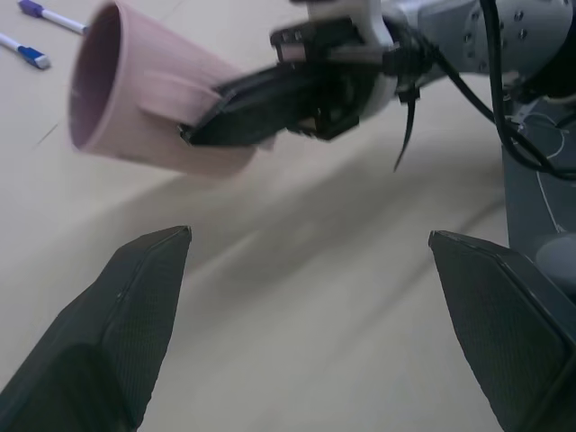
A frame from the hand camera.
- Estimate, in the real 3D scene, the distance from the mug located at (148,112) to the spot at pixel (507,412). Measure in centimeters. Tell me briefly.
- I'd say 17.0 centimetres.
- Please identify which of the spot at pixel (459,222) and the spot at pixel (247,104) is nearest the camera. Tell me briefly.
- That's the spot at pixel (247,104).
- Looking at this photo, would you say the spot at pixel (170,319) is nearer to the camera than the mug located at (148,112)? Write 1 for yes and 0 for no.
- 1
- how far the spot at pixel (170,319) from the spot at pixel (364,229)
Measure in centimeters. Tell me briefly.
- Roughly 19.4 centimetres.
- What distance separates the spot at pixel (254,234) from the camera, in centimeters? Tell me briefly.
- About 25.3 centimetres.
